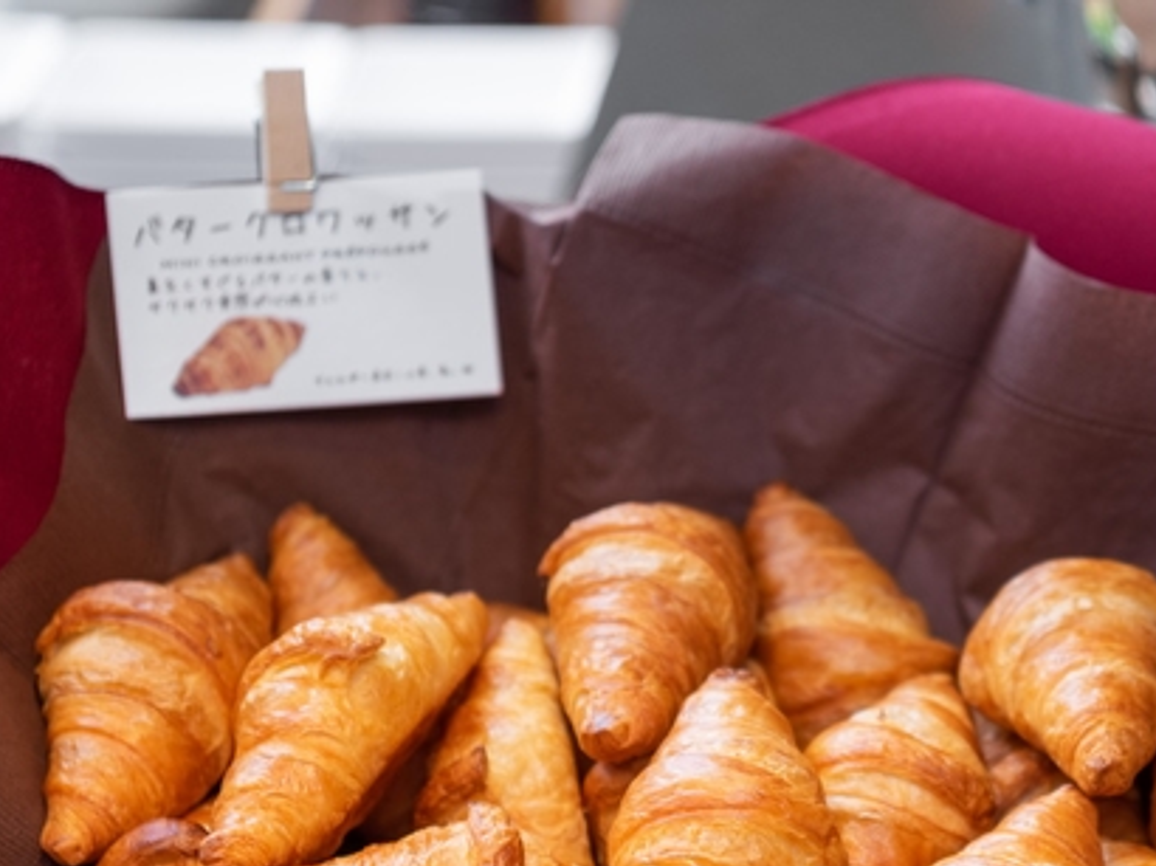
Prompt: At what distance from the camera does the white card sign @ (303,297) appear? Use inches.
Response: Approx. 29.5 inches.

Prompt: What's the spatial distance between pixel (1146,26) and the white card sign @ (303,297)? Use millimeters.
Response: Approx. 340 millimeters.

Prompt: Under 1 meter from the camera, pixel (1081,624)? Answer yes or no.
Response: Yes.

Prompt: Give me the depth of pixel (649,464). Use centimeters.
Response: Approx. 78.5 centimeters.

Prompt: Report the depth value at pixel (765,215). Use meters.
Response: Approx. 0.762 meters.

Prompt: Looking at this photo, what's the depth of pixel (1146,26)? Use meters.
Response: Approx. 0.929 meters.

